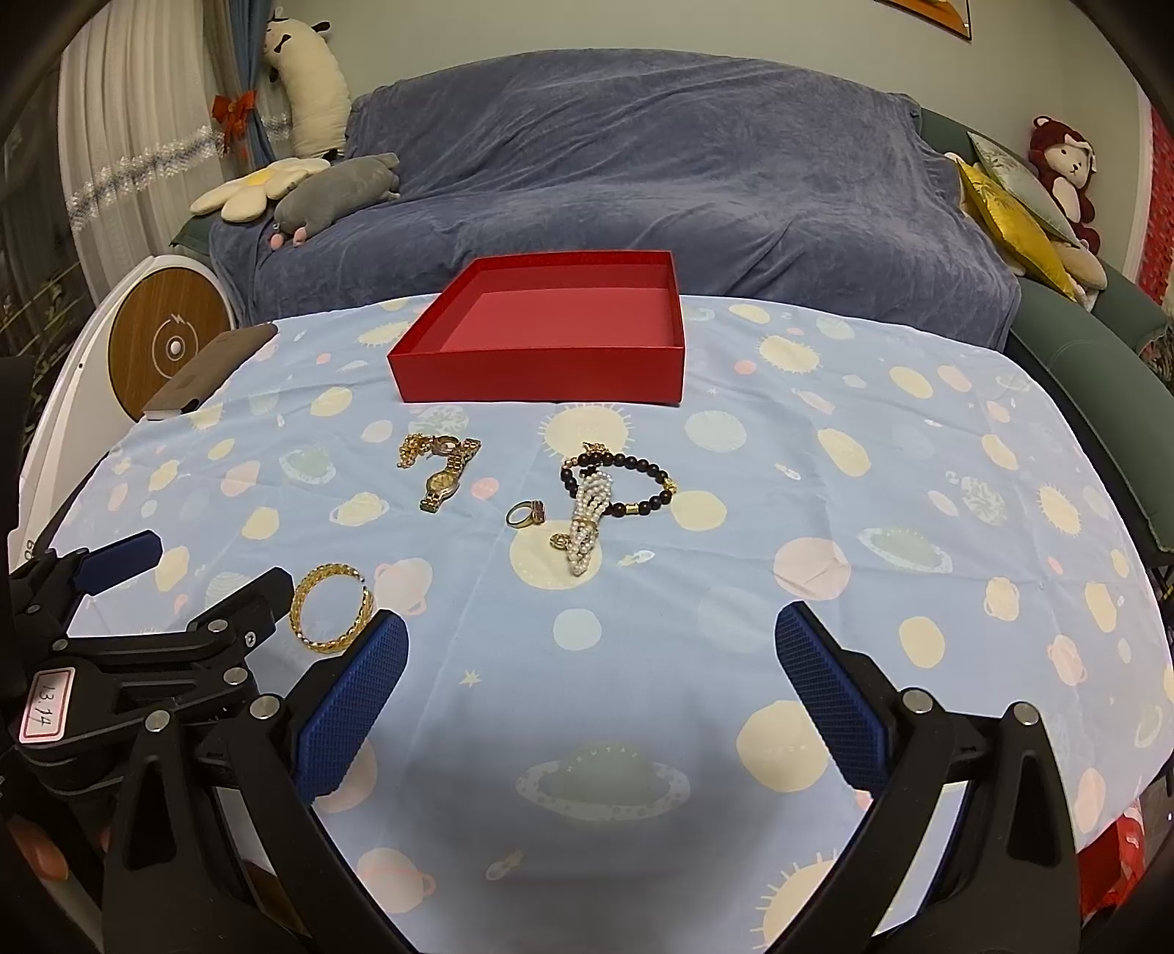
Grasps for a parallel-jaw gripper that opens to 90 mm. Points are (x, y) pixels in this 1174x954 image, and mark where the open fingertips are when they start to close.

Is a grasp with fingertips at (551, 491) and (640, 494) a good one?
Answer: Yes

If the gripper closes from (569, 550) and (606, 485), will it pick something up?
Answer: No

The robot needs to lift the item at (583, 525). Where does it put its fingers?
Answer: [[547, 507], [633, 524]]

